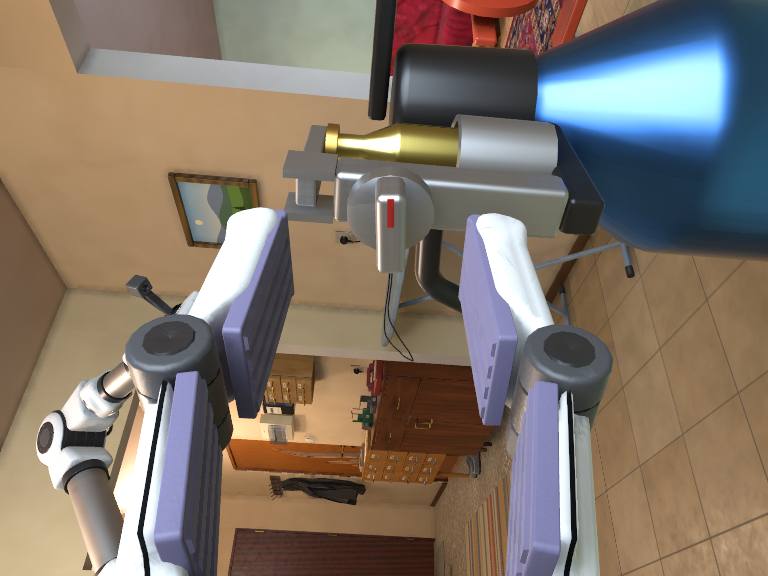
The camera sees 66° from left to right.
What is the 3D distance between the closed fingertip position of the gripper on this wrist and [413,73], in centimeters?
10.6

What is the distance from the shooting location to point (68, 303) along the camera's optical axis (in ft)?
10.192

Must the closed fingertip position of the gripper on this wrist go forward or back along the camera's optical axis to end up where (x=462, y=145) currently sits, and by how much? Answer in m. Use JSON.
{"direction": "forward", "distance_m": 0.046}

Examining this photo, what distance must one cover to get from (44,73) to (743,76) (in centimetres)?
238.2

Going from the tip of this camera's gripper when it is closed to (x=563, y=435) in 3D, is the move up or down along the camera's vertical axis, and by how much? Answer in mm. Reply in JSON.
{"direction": "down", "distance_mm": 22}

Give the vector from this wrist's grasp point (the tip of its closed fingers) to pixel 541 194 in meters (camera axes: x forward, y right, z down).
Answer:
(0.030, 0.046, -0.026)

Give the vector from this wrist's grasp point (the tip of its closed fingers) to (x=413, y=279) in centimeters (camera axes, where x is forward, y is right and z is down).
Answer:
(286.6, 15.1, -4.3)

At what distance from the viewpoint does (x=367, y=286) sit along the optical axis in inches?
120.67

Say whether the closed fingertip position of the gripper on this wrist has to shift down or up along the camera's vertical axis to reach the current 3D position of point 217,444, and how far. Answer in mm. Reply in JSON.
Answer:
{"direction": "down", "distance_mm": 28}

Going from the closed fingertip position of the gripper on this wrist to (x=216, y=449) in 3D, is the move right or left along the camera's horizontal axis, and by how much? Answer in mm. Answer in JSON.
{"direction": "left", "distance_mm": 27}

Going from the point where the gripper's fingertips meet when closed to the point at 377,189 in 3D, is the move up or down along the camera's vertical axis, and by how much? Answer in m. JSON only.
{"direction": "up", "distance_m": 0.025}

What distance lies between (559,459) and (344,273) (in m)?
2.904

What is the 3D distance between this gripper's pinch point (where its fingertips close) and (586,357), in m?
0.053

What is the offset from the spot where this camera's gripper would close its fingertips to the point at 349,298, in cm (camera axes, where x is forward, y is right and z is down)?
(302.5, -18.1, 5.6)

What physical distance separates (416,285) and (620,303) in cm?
104.7

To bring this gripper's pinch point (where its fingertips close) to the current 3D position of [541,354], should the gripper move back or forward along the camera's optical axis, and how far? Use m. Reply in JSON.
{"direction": "back", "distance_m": 0.036}

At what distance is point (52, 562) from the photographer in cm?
241.9

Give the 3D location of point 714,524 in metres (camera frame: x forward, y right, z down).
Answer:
(1.648, 0.914, 0.654)

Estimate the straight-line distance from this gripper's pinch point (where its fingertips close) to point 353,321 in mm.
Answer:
3066

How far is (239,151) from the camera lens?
233.7 cm
